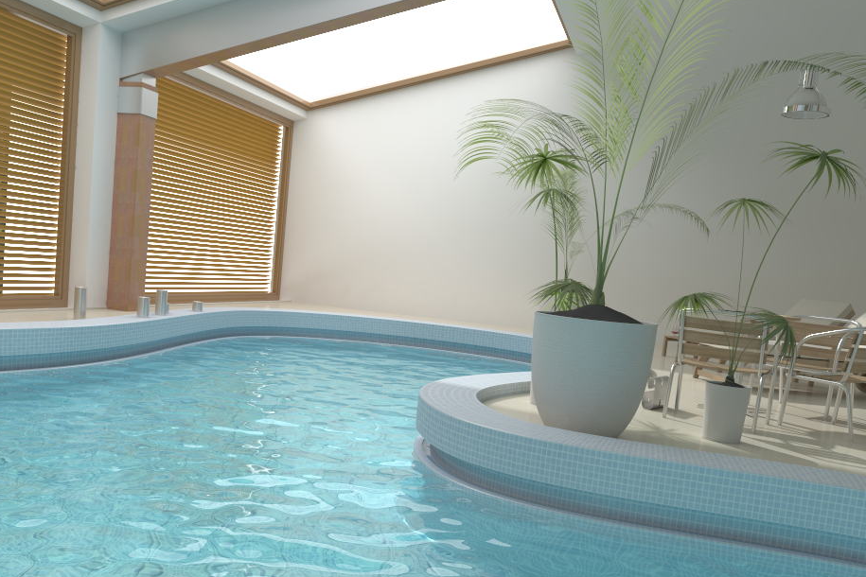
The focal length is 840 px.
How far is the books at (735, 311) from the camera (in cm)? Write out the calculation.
Edges: (718, 312), (758, 308)
Actual size ~ 28.7 cm
Apparent size = sqrt((758 - 718)**2 + (312 - 308)**2) = 40 px
Depth = focal length * actual size / apparent size = 840 * 28.7 / 40 = 602.7 cm
